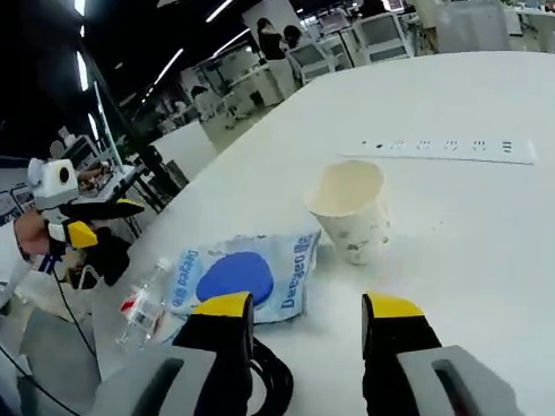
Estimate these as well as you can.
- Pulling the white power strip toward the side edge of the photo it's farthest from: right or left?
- left
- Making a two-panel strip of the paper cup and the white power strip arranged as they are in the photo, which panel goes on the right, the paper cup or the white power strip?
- the white power strip
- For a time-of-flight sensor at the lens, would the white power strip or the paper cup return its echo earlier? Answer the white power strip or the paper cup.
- the paper cup
